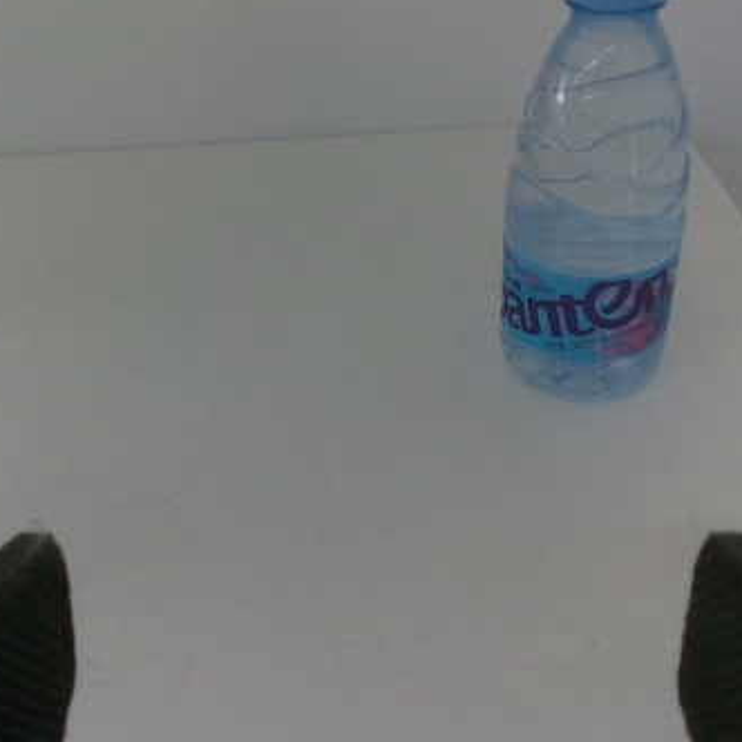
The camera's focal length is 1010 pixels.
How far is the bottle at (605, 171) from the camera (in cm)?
36.4
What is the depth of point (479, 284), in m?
0.48
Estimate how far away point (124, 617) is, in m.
0.33
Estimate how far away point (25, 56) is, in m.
0.61
